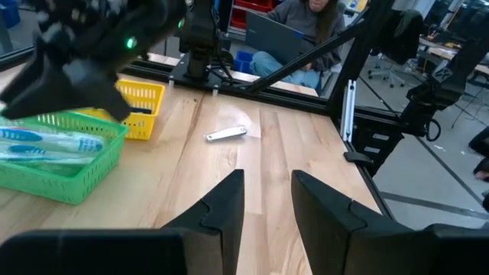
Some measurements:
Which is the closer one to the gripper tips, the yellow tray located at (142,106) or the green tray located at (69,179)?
The green tray.
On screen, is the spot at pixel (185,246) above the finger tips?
No.
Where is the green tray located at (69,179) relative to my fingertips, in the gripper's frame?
Left: 0.193 m, down: 0.069 m and forward: 0.125 m.
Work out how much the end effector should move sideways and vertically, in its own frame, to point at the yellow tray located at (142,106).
Left: 0.212 m and down: 0.047 m.
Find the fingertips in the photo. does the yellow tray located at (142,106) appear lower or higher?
Higher.
